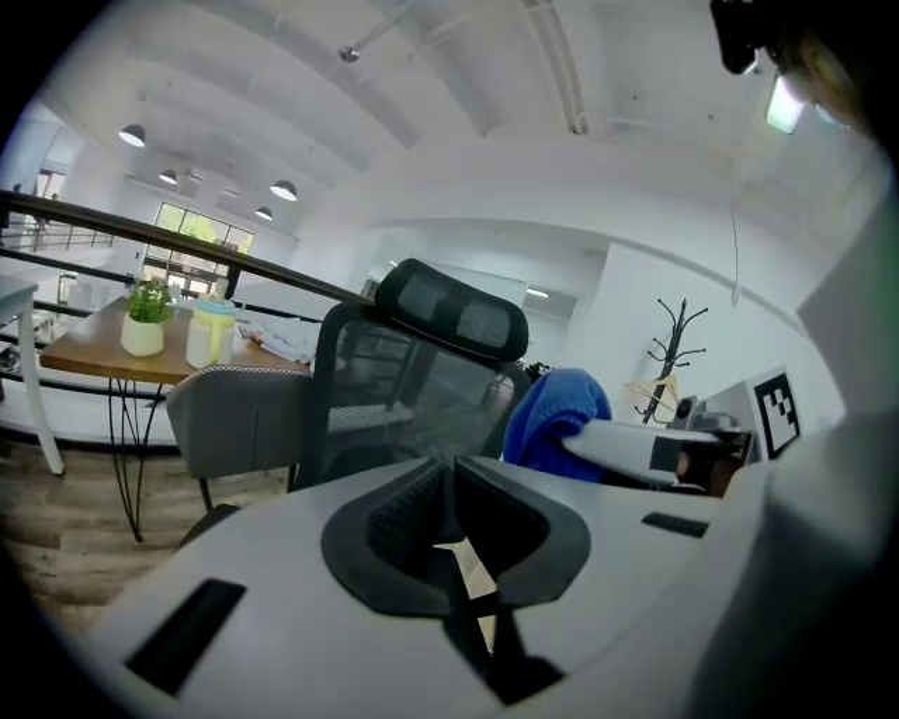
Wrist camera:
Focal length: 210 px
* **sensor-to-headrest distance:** 17.8in
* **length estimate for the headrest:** 14.0in
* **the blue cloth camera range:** 4.9in
